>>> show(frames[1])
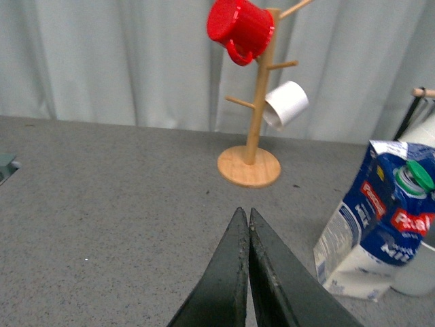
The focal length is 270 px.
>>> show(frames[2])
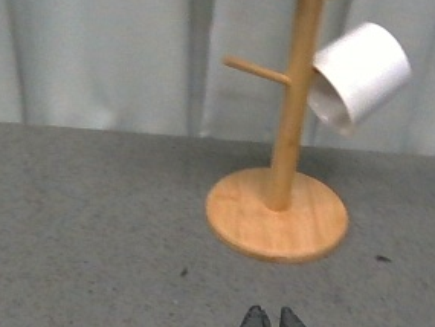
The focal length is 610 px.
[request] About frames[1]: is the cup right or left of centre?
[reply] right
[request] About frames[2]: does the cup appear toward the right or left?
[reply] right
